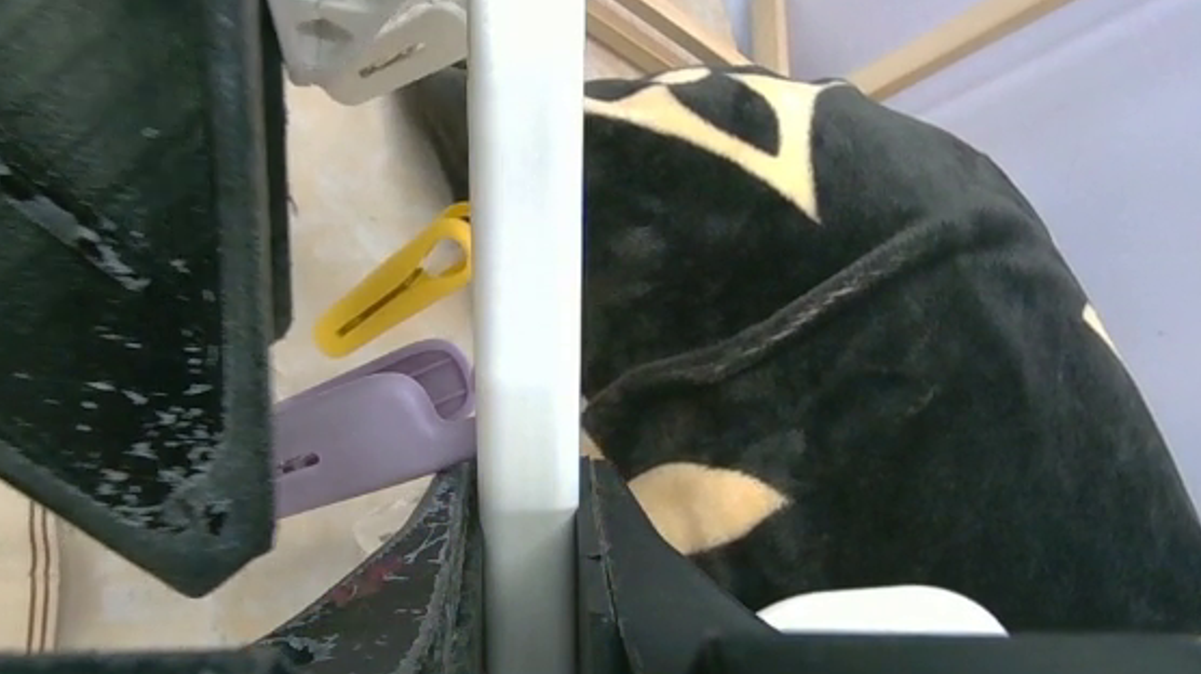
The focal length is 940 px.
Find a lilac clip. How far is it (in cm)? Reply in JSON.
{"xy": [376, 428], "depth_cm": 12.5}
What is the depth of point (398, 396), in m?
0.123
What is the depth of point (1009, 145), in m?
0.576
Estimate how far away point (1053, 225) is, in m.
0.558
